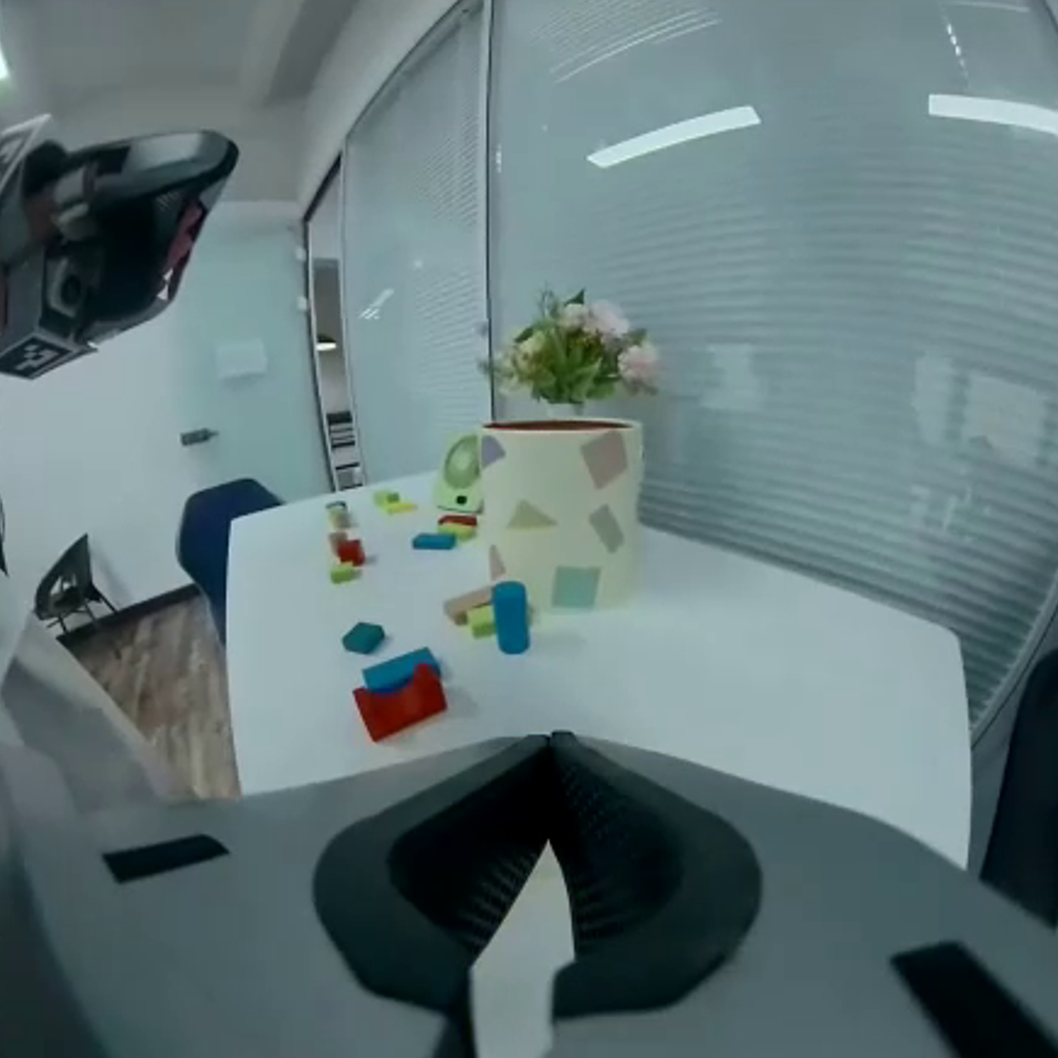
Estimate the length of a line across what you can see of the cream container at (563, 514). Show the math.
True size ≈ 15.8 cm
Edges: (482, 514), (636, 514)
Apparent size = 636 - 482 = 154 px
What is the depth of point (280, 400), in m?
2.021
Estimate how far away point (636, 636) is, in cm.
35.0
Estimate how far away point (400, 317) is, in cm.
107.4
